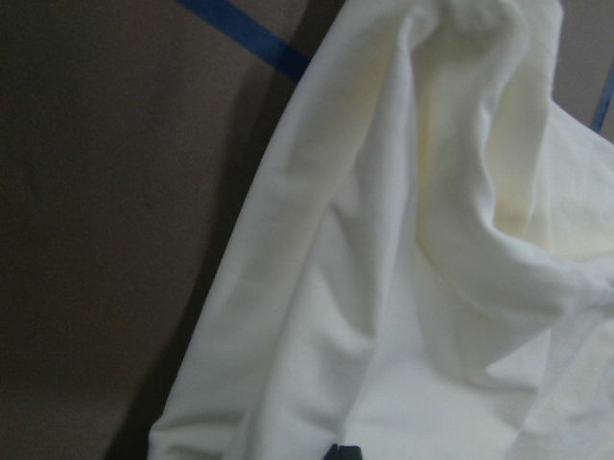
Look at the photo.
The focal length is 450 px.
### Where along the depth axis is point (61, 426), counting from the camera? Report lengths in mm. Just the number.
142

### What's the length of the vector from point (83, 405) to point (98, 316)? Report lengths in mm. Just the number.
30

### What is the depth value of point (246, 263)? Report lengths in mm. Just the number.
159

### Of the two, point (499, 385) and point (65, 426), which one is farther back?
point (499, 385)

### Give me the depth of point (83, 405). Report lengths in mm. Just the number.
145

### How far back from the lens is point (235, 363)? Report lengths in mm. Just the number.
157

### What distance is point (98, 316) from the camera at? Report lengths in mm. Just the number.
143

